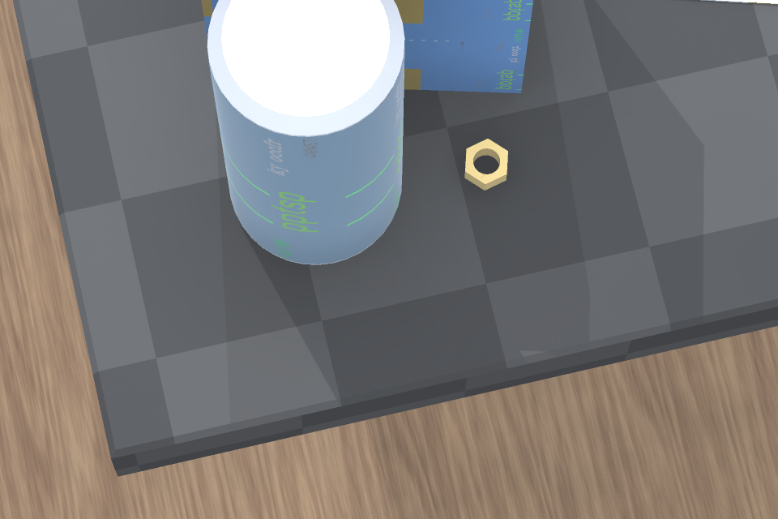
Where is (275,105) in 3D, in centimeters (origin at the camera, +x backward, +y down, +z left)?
(-82.1, -4.1, 3.0)

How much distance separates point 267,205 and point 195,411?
7.7cm

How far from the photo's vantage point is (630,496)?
1.88 meters

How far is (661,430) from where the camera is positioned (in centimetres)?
188.8

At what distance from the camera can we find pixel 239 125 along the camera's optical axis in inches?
32.97

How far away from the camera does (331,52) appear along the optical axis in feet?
2.71

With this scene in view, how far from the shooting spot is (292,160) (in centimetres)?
84.4

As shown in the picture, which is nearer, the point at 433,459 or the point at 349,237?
the point at 349,237

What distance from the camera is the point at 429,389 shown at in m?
0.94

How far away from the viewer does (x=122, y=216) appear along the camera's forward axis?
953mm

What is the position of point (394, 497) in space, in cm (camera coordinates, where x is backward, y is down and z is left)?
(-187.6, 14.4, -0.3)

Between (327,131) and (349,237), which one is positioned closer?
(327,131)

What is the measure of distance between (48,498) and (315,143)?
1.08m

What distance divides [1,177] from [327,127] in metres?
1.13

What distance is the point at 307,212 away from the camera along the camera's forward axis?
89.1 cm

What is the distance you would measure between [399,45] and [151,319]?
0.16 meters

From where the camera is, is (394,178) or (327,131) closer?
(327,131)
